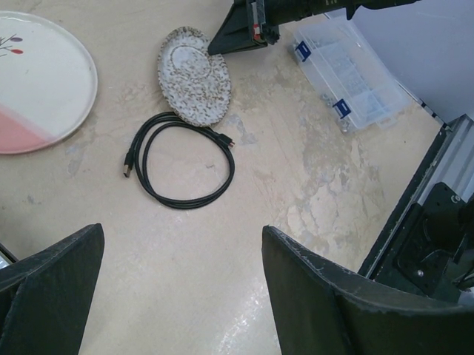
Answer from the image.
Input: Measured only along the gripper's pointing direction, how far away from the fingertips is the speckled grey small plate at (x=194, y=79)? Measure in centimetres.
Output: 35
